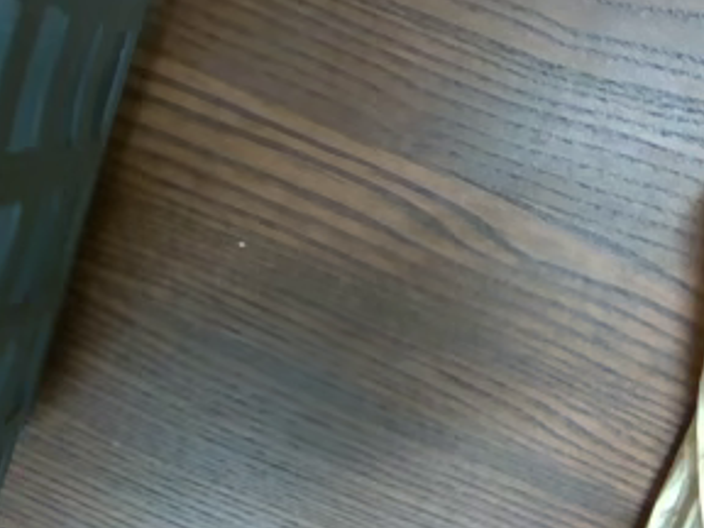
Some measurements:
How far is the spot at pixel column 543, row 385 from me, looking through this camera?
0.242 m.
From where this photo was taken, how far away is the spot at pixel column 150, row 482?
0.259 m.
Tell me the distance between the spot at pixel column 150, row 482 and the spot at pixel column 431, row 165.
0.137 m.
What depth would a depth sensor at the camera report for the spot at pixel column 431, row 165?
0.234 m.
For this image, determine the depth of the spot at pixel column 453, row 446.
0.248 m.
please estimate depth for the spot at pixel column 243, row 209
0.241 m.
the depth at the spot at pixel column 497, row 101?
0.229 m.
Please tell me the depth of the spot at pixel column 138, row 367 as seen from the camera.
0.253 m.
